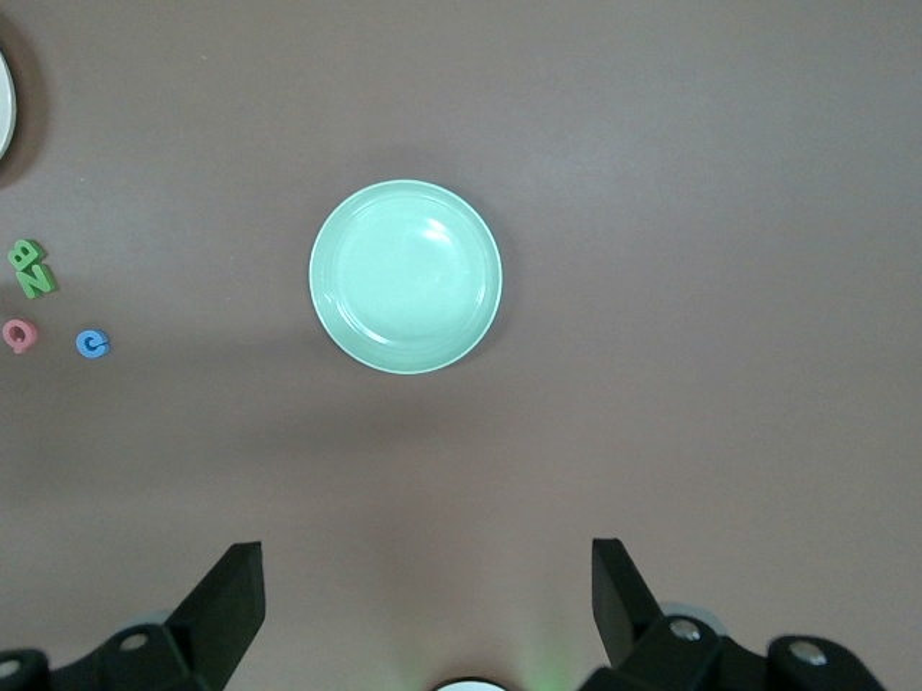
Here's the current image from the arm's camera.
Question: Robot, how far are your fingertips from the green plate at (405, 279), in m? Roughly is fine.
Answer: 0.45

